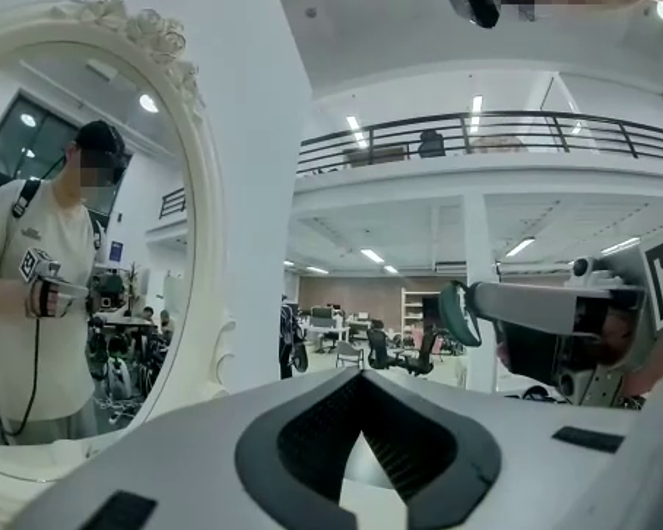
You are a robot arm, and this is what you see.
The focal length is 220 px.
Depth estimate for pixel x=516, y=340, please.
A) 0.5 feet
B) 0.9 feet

A

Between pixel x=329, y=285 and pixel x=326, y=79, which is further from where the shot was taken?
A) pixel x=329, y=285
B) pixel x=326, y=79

A

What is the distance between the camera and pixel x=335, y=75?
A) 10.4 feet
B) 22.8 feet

A

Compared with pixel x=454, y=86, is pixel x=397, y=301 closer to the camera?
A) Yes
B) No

B

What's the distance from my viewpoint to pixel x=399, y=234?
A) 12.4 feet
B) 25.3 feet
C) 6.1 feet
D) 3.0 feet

A

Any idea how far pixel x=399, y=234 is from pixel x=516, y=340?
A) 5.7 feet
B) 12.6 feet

B

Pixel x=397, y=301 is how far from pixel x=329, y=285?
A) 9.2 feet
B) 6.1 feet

B

